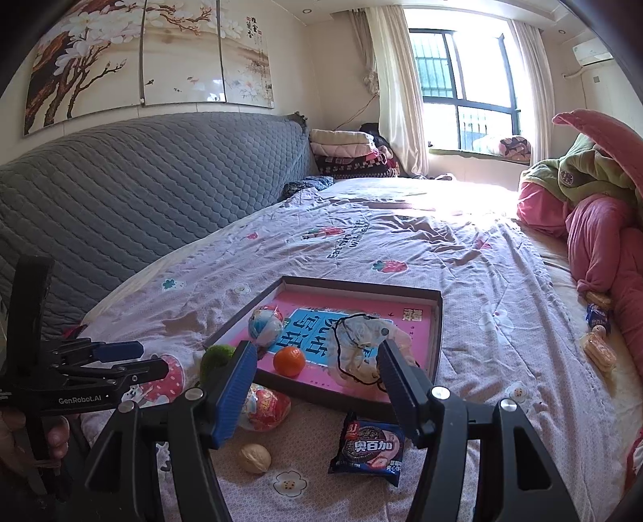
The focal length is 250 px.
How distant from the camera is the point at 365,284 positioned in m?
0.425

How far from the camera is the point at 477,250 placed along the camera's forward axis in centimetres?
51.0

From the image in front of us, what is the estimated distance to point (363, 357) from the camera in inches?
9.77

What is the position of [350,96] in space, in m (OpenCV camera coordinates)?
(0.352, -2.093, 2.209)

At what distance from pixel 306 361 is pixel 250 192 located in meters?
1.087

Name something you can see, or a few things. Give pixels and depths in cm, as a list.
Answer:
- blue cookie packet (368,448): 17.9 cm
- walnut (254,458): 18.7 cm

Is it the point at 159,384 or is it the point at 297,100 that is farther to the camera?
the point at 297,100

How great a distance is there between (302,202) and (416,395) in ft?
3.533

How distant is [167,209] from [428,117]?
3.290m

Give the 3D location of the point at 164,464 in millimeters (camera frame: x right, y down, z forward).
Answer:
(-177, 210, 181)

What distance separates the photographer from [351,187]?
1433 millimetres

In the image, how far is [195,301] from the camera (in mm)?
475

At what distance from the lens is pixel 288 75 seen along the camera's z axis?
171.7 centimetres

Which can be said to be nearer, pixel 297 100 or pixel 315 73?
pixel 297 100

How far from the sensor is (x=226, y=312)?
0.447m

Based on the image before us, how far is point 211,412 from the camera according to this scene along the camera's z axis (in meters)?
0.071

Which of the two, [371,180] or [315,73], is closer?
[371,180]

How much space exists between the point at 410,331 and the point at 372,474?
8.57 inches
